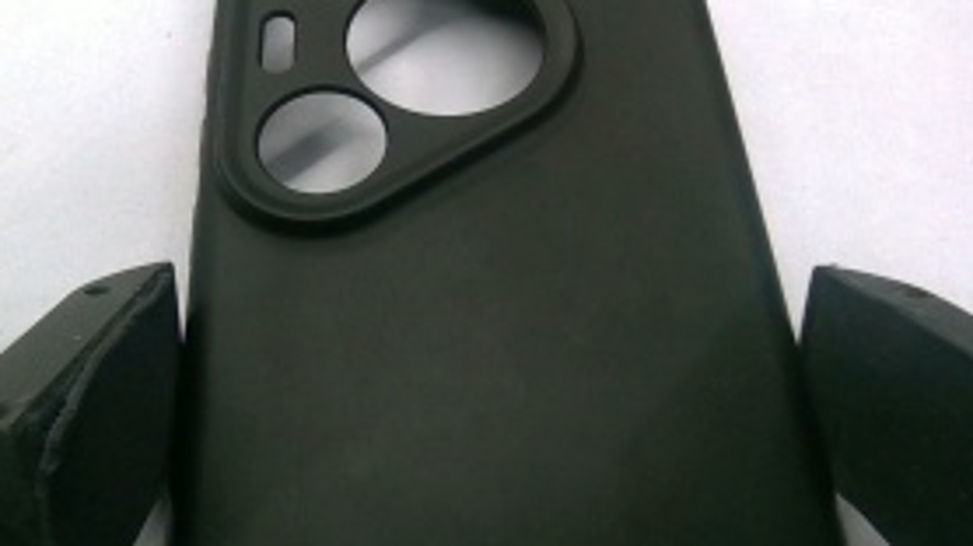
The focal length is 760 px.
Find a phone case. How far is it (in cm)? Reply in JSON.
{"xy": [505, 509], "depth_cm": 8.1}
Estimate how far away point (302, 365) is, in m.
0.09
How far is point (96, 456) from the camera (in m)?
0.07
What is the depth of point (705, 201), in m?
0.09
